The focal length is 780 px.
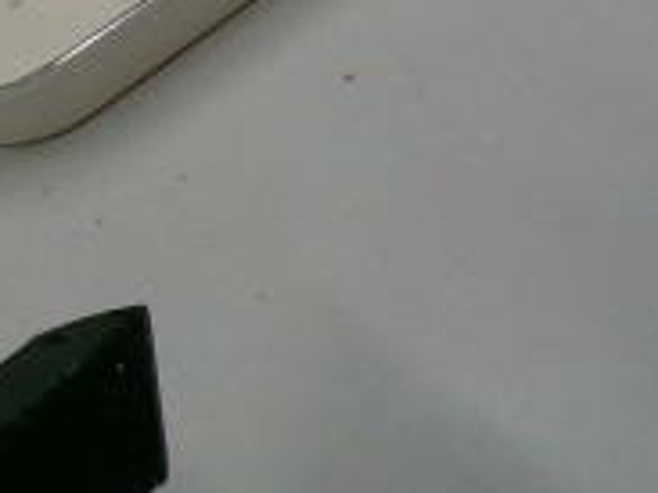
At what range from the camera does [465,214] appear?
13.9 cm

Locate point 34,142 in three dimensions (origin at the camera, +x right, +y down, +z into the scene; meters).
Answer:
(-0.062, -0.022, 0.183)

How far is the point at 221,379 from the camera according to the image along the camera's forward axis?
0.133 m

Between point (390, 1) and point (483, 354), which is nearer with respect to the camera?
point (483, 354)

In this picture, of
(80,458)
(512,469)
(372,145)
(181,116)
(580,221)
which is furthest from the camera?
(181,116)

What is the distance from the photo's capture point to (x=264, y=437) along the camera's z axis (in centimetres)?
12.4

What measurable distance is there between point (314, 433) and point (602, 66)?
0.301ft

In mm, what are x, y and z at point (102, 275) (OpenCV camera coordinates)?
(-41, 6, 154)

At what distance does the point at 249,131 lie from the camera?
167 mm

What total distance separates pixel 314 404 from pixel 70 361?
5.2 cm

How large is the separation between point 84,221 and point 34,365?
88 millimetres

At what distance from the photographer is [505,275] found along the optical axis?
12.9cm

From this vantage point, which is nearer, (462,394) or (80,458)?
(80,458)

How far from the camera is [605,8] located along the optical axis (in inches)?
6.38

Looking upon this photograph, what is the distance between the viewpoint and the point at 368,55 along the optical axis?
0.566 ft

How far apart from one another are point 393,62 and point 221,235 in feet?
0.174

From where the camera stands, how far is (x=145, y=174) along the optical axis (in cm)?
16.8

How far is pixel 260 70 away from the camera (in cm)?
17.9

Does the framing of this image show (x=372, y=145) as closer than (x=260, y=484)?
No

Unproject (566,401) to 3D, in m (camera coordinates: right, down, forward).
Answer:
(0.036, 0.023, 0.113)

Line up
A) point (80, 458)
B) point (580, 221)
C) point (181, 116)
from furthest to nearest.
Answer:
1. point (181, 116)
2. point (580, 221)
3. point (80, 458)

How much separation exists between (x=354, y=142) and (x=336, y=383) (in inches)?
2.09

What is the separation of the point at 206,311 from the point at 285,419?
1.09 inches
